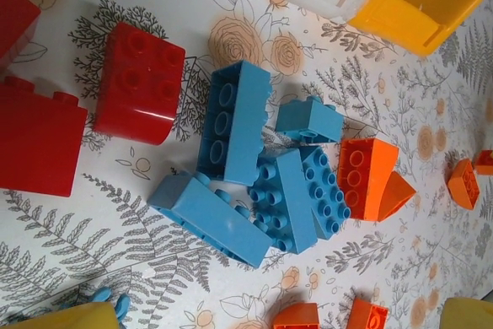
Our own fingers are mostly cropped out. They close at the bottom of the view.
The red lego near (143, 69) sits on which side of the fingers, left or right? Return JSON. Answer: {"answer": "left"}
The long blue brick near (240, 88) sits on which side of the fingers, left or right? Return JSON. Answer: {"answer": "left"}
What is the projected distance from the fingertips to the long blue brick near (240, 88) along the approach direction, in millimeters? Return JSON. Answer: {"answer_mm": 106}
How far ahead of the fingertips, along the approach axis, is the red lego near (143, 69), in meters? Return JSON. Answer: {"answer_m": 0.088}
